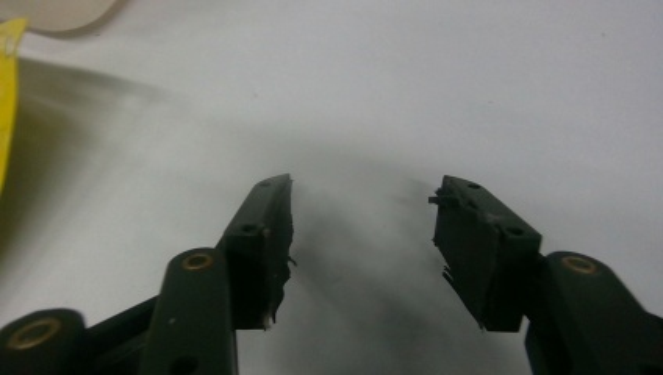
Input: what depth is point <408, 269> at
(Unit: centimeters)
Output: Around 11.3 cm
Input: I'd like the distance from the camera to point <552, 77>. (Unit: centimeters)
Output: Around 15.2 cm
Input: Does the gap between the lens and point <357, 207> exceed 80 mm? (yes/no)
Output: Yes
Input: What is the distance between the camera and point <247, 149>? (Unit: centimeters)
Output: Around 13.3 cm
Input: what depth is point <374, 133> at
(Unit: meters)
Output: Around 0.137 m
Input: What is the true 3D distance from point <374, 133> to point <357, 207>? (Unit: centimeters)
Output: Around 3.3 cm
